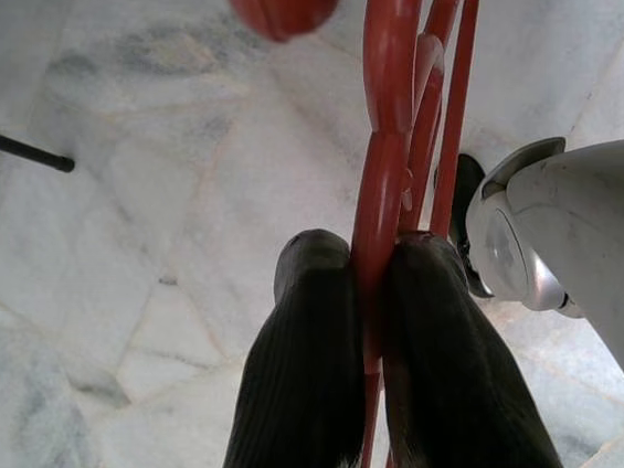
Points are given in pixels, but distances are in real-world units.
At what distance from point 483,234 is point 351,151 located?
11.59 inches

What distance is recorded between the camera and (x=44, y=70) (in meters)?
0.735

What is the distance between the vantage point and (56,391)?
83.4cm

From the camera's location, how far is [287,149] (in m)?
0.640

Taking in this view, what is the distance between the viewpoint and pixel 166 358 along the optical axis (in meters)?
0.754

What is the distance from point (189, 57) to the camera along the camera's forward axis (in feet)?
2.151

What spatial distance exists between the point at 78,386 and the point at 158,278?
27.4 cm

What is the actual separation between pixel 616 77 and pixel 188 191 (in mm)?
601

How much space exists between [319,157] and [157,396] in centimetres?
48.9

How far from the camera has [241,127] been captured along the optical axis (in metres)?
0.652

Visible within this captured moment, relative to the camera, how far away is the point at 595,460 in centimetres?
60.7

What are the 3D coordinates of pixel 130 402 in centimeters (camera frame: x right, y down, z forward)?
(-31.0, 28.9, 79.1)

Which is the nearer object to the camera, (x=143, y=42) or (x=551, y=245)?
(x=551, y=245)

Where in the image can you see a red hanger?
(385,103)

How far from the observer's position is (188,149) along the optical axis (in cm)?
67.9

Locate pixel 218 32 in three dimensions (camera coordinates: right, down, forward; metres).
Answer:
(-0.133, -0.288, 0.639)

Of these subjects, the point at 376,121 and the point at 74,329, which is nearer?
the point at 376,121

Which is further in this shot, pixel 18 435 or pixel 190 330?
pixel 18 435
